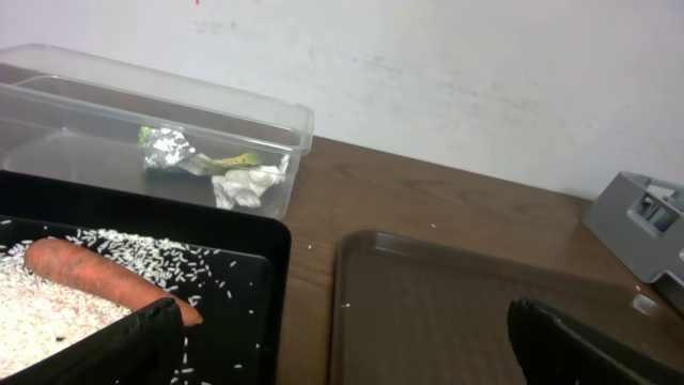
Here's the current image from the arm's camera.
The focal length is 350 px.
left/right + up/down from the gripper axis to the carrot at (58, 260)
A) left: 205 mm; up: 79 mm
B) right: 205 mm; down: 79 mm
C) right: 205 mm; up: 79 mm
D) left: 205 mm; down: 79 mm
D
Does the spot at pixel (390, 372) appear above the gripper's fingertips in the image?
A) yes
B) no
B
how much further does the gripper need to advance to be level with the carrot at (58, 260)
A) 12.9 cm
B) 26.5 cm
A
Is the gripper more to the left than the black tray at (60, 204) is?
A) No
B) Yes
A
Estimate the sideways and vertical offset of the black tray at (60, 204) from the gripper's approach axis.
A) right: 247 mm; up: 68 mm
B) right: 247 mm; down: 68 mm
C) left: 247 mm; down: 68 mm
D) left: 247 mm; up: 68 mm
C
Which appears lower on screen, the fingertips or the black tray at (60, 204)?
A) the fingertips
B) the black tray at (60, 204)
A
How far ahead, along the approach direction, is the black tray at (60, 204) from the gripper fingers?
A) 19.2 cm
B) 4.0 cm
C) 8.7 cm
A
